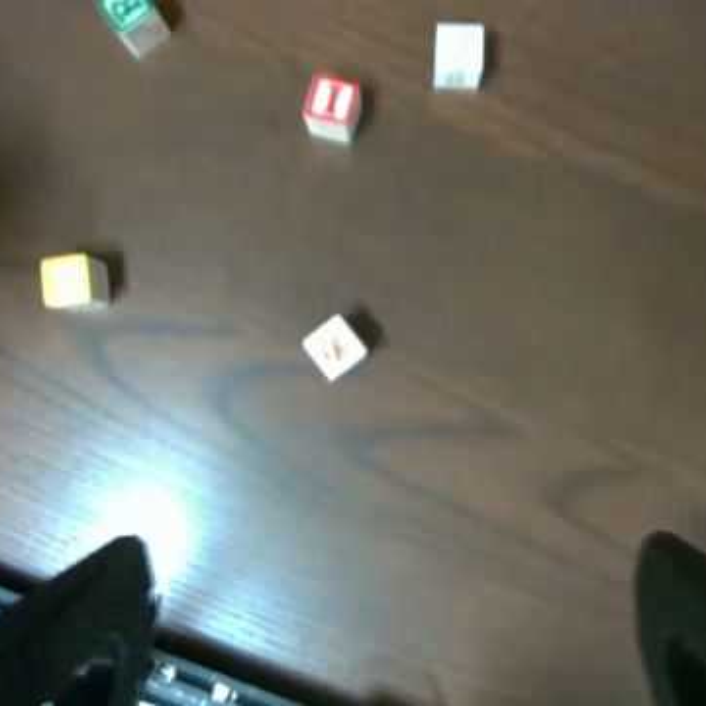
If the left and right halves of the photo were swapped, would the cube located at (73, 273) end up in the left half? no
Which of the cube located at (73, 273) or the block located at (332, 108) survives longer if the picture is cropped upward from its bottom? the block
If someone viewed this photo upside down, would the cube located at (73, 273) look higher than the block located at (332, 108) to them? yes
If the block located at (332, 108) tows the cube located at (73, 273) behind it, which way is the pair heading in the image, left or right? right
